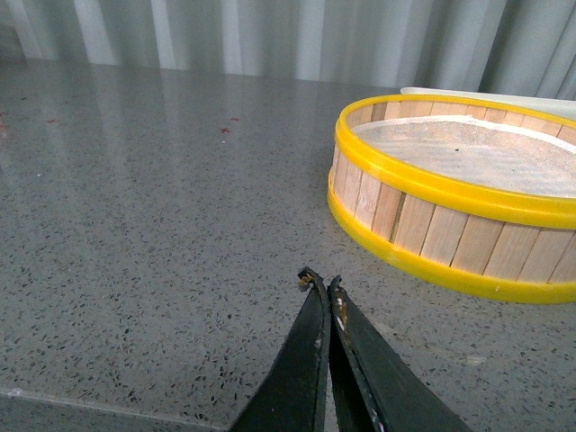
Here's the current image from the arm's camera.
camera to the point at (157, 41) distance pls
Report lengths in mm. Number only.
710
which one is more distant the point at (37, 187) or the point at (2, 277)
point at (37, 187)
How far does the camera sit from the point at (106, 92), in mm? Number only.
583
